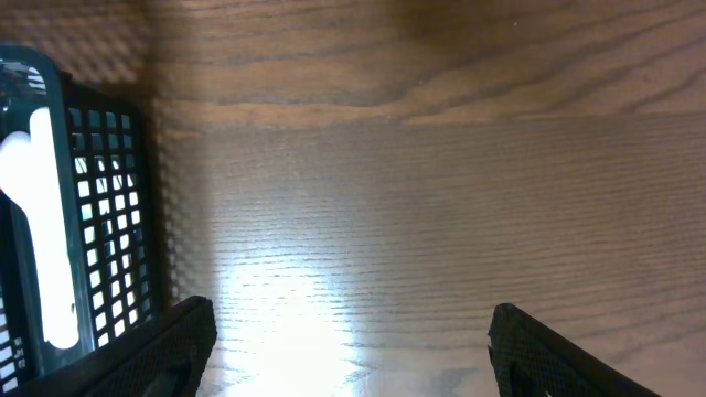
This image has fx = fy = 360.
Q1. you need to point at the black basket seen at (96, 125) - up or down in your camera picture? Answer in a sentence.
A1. Head up to aim at the black basket.

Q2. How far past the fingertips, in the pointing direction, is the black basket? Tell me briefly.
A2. 4.7 in forward.

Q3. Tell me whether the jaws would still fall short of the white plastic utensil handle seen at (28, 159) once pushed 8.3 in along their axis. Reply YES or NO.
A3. NO

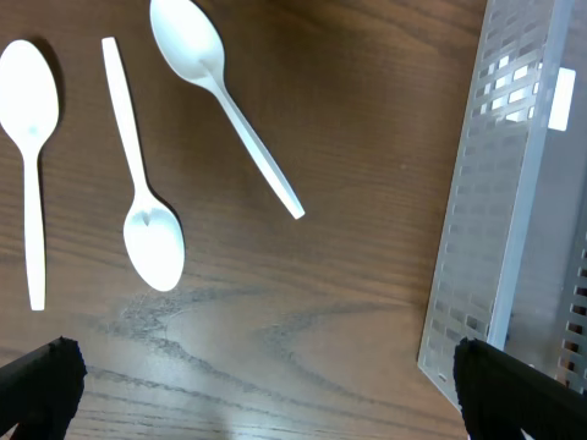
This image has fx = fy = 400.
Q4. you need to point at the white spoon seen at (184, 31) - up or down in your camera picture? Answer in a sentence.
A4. Head up to aim at the white spoon seen at (184, 31).

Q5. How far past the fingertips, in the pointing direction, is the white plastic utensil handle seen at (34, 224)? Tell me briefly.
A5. 6.2 in forward.

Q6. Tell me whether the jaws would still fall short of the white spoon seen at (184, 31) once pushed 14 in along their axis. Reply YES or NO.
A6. NO

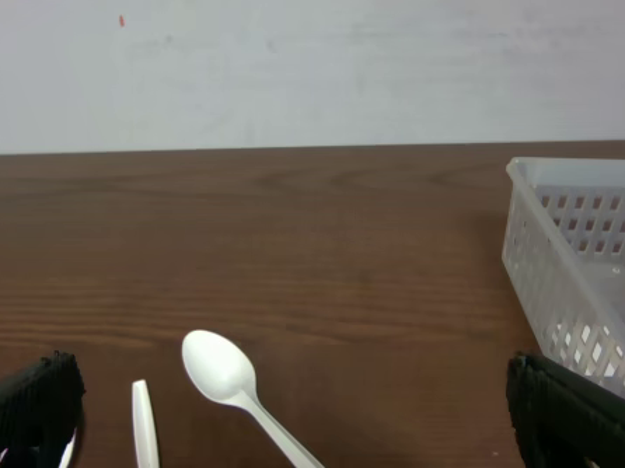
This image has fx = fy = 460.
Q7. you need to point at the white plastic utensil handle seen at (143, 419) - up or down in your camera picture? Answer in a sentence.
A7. Head down to aim at the white plastic utensil handle seen at (143, 419).

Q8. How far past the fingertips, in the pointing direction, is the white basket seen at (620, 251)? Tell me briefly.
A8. 9.6 in forward.

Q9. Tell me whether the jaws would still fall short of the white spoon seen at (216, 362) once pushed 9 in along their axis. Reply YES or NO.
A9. NO

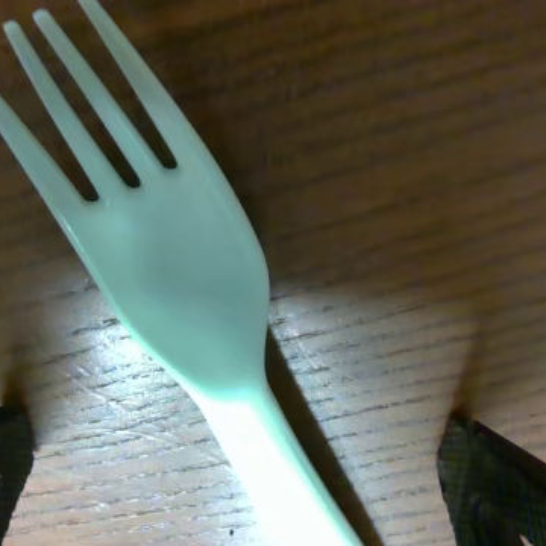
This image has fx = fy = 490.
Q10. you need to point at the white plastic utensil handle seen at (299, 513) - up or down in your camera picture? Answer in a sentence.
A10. Head down to aim at the white plastic utensil handle seen at (299, 513).

